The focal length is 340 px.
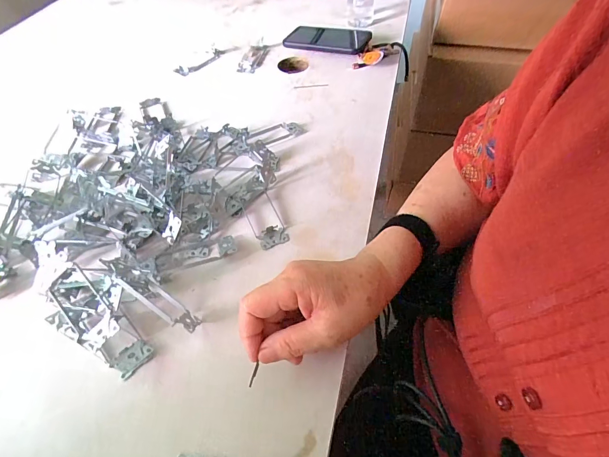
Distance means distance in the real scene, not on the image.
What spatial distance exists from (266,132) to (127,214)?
0.226 m

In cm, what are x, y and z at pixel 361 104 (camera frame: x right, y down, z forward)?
(9.3, -20.3, 54.8)

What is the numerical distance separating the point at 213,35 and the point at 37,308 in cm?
74.1

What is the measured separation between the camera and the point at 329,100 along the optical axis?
566mm

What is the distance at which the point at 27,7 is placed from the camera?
1.315m

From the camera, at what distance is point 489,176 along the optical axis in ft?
1.068

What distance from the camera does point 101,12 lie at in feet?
2.735

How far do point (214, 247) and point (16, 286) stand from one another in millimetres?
226

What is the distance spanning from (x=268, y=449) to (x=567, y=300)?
244 mm

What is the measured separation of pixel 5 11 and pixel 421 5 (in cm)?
155.5

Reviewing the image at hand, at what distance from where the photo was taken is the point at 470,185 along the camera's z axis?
348 millimetres

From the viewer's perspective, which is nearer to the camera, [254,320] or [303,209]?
[254,320]

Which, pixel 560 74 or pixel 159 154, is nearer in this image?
pixel 560 74

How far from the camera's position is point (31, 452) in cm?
28.4

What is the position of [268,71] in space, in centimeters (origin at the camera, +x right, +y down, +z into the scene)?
(-6.8, -29.1, 62.3)

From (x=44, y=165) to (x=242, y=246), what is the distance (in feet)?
1.042

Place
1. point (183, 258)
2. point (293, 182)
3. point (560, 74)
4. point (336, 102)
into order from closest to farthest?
point (560, 74), point (183, 258), point (293, 182), point (336, 102)

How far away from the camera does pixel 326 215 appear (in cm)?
42.0

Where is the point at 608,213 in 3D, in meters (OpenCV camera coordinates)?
(0.161, -0.008, 0.178)

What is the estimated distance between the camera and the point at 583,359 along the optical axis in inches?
7.11

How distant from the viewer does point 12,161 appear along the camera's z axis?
2.826 ft

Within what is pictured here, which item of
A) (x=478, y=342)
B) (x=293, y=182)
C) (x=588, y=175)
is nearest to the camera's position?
(x=588, y=175)
